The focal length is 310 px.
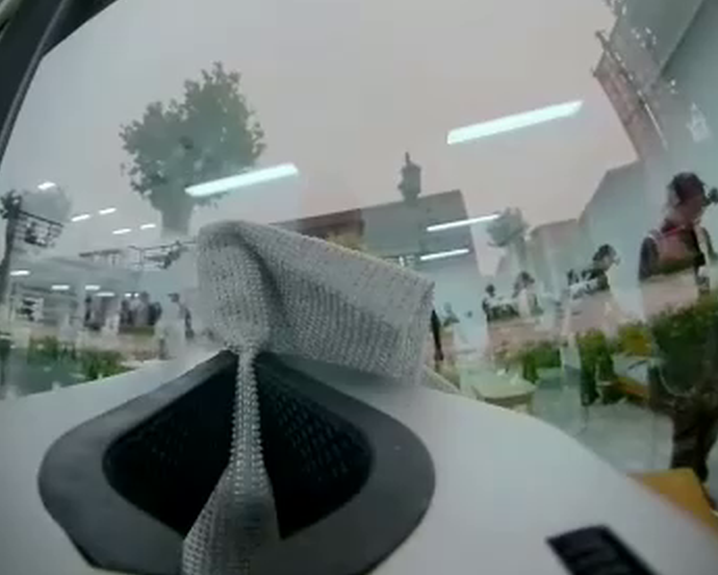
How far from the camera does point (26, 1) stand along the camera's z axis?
0.309 metres

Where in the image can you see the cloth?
(302, 294)

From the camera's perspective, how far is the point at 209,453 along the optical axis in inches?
3.33

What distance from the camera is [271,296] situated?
0.307ft

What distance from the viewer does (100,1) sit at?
1.838ft

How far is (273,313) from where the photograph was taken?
3.74 inches
